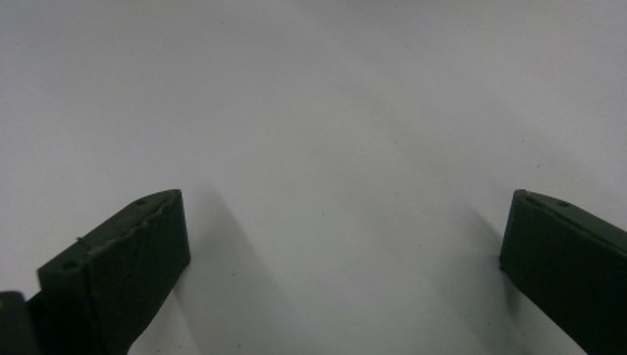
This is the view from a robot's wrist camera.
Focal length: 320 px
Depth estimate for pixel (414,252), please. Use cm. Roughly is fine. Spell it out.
ten centimetres
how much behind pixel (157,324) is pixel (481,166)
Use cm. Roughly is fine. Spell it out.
two centimetres
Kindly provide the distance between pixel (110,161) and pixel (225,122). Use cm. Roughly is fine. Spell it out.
four centimetres
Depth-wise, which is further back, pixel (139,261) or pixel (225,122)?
pixel (225,122)
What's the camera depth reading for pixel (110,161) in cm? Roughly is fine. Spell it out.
eleven centimetres
